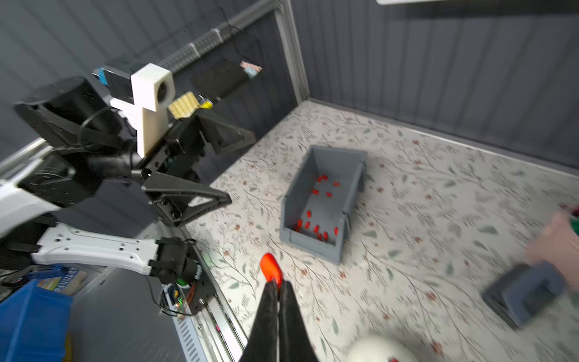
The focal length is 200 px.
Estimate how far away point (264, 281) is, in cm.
50.3
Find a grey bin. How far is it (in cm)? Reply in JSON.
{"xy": [340, 163], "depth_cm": 56.7}
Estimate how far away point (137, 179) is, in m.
0.216
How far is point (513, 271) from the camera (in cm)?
36.7
